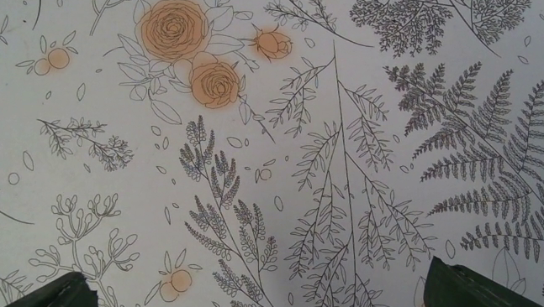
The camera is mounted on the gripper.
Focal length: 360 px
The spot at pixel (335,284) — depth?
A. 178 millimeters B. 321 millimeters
A.
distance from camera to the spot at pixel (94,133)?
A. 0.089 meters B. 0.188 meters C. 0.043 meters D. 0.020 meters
B.
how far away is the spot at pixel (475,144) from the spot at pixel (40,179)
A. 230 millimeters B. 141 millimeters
A.
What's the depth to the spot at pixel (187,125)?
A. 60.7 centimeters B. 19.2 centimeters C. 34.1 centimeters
B.
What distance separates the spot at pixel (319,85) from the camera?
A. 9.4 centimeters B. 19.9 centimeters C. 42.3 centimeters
B.
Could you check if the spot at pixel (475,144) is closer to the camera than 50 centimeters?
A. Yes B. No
A.
